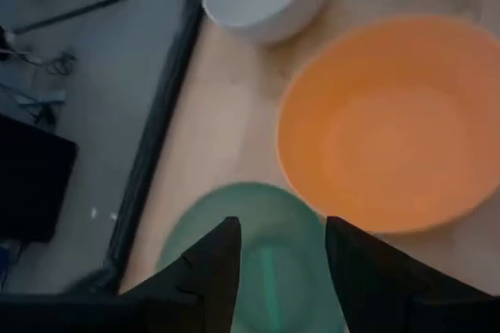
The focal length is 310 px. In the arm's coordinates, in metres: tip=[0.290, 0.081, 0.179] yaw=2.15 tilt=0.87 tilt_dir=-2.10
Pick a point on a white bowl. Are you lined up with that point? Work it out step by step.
White bowl: at (267, 20)
Going straight down, the gripper lands at: (374, 275)
Error right in the picture ≈ -0.055 m
Error up in the picture ≈ 0.239 m
Picture right, in the arm's axes = (cos(yaw), sin(yaw)) = (cos(2.15), sin(2.15)) = (-0.547, 0.837)
Picture up, in the arm's axes = (-sin(yaw), cos(yaw)) = (-0.837, -0.547)
Move = error right × picture right + error up × picture up = -0.055 × (-0.547, 0.837) + 0.239 × (-0.837, -0.547) = (-0.170, -0.177) m
Target = tip + move = (0.290, 0.081) + (-0.170, -0.177) = (0.120, -0.096) m
Length of the move = √((-0.170)² + (-0.177)²) = 0.245 m
Lined up (within 0.02 m)? 0.245 ≥ 0.02, so no
